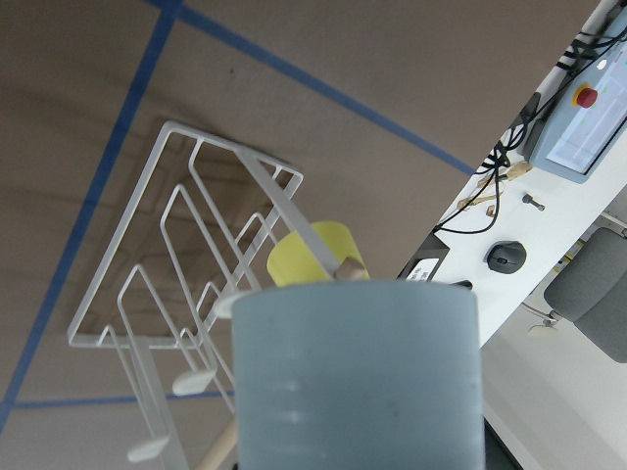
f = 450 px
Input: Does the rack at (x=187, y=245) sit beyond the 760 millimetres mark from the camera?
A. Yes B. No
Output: B. No
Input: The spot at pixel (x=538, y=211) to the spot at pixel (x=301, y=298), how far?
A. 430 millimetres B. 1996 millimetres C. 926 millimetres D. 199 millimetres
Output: C. 926 millimetres
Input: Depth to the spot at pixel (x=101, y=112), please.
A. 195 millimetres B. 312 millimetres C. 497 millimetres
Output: B. 312 millimetres
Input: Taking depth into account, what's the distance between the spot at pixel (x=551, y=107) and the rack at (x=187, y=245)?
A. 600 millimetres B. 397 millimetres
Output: A. 600 millimetres
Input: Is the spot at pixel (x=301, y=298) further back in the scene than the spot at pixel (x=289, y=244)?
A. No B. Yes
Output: A. No
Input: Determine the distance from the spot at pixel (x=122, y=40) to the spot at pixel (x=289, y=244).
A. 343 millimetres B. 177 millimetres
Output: B. 177 millimetres
